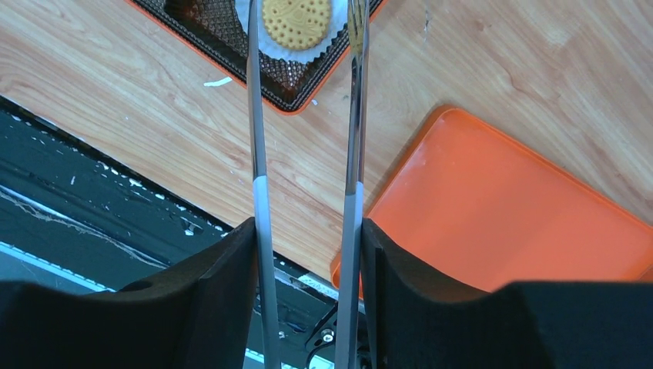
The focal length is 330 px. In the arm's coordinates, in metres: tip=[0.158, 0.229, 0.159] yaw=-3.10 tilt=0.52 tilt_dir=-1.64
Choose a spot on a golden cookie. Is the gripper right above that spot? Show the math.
Golden cookie: pixel (296, 21)
Going straight down, the gripper lands at: (305, 148)
Gap right in the picture ≈ -0.005 m
Gap up in the picture ≈ 0.096 m
Picture right, in the arm's axes = (cos(yaw), sin(yaw)) = (cos(-3.10), sin(-3.10)) = (-0.999, -0.042)
Picture up, in the arm's axes = (-sin(yaw), cos(yaw)) = (0.042, -0.999)
Move = gap right × picture right + gap up × picture up = -0.005 × (-0.999, -0.042) + 0.096 × (0.042, -0.999) = (0.009, -0.096) m
Target = tip + move = (0.158, 0.229) + (0.009, -0.096) = (0.167, 0.133) m
Distance to move = √(0.009² + (-0.096)²) = 0.096 m
Lined up (within 0.02 m)? 0.096 ≥ 0.02, so no
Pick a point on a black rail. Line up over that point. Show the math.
Black rail: pixel (116, 200)
Going straight down, the gripper lands at: (305, 148)
Gap right in the picture ≈ -0.167 m
Gap up in the picture ≈ -0.045 m
Picture right, in the arm's axes = (cos(yaw), sin(yaw)) = (cos(-3.10), sin(-3.10)) = (-0.999, -0.042)
Picture up, in the arm's axes = (-sin(yaw), cos(yaw)) = (0.042, -0.999)
Move = gap right × picture right + gap up × picture up = -0.167 × (-0.999, -0.042) + (-0.045) × (0.042, -0.999) = (0.165, 0.052) m
Target = tip + move = (0.158, 0.229) + (0.165, 0.052) = (0.323, 0.281) m
Distance to move = √(0.165² + 0.052²) = 0.173 m
Lined up before moving (within 0.02 m)? 0.173 ≥ 0.02, so no
